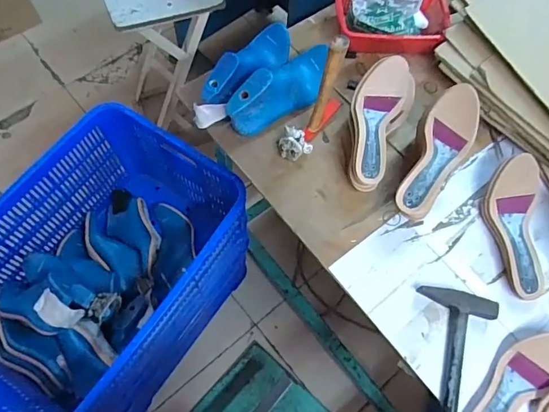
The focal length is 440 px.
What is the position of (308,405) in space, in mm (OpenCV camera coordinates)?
(105, 605, 1333)

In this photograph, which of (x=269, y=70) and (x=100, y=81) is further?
(x=100, y=81)

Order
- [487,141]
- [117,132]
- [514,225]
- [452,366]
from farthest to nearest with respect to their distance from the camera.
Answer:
[117,132], [487,141], [514,225], [452,366]

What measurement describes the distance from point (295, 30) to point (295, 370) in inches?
39.47

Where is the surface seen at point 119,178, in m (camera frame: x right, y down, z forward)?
(-0.429, -0.077, 1.232)

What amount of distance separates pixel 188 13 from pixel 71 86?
88.4 cm

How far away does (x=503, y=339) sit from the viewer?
685 millimetres

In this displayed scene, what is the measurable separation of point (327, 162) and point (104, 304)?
56.5cm

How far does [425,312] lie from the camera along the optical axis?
0.689 meters

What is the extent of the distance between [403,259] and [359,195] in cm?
13.3

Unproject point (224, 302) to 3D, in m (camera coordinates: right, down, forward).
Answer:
(-0.165, 0.317, 1.456)

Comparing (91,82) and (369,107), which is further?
(91,82)

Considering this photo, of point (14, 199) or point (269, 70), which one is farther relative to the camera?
point (14, 199)

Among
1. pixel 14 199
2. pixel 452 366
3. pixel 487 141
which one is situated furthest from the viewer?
pixel 14 199

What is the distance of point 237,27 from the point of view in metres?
2.043

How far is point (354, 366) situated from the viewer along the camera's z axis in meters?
1.261

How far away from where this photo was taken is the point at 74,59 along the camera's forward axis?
1.943 meters

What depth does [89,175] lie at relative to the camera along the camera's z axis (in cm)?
112.4

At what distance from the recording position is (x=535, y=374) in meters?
0.646

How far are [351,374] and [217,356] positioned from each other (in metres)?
0.424

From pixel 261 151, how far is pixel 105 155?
528 millimetres

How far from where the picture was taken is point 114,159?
3.834 ft

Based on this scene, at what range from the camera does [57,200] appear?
3.500 feet
